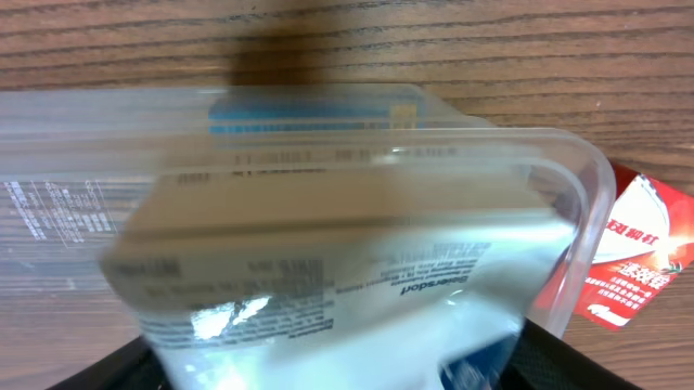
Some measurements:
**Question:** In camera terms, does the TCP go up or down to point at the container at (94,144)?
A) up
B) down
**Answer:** A

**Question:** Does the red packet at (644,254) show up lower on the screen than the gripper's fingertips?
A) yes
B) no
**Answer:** B

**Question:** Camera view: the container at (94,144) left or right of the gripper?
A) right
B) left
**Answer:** B

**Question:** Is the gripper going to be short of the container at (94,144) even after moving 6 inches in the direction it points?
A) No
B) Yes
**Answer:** A

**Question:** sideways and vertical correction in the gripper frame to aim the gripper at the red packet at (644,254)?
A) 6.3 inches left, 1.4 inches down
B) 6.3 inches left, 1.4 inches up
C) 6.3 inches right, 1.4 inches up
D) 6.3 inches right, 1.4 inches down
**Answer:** D

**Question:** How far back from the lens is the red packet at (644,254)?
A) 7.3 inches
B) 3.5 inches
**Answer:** A

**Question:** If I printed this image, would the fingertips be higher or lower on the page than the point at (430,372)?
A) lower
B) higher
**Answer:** B

